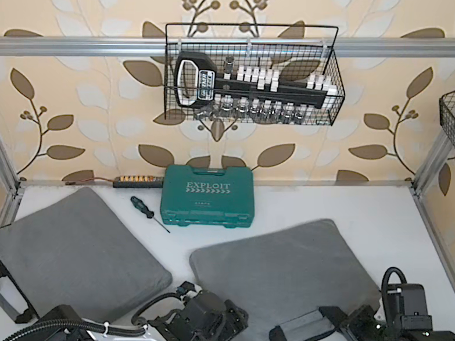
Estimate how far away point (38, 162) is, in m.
1.218
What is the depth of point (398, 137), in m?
1.149
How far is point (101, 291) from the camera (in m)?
0.979
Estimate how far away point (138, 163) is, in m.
1.216
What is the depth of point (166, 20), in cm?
89.8
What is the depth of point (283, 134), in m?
1.150
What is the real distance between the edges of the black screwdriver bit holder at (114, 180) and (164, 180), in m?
0.142
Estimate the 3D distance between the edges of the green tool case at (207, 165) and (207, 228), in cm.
20.7
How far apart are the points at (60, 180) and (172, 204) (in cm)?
38.0
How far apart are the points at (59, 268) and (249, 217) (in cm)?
48.9
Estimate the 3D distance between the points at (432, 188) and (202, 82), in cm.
78.7
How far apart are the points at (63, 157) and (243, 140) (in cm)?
49.9
